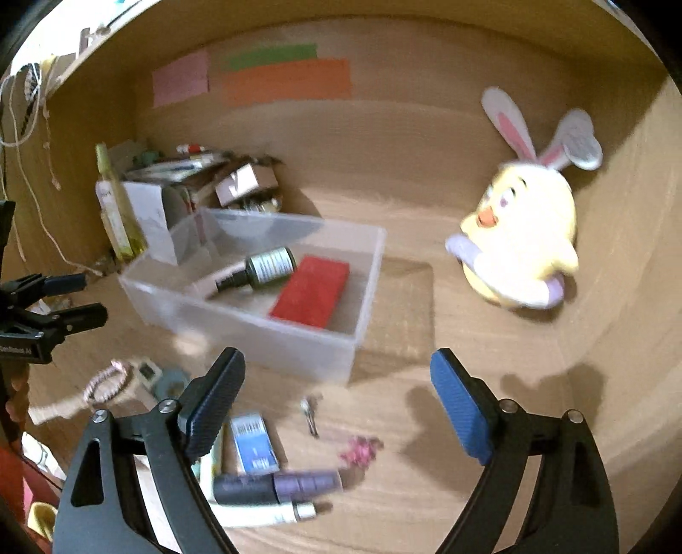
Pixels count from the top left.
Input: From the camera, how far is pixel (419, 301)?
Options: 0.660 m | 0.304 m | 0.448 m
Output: 0.304 m
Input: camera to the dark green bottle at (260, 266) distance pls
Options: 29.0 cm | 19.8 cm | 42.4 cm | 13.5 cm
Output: 29.0 cm
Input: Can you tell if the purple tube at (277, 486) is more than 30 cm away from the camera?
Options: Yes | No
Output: No
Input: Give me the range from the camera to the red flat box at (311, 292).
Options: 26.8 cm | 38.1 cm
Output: 26.8 cm
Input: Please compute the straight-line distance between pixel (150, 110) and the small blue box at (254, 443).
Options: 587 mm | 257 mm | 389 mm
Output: 587 mm
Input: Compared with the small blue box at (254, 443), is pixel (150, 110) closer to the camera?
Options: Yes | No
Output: No
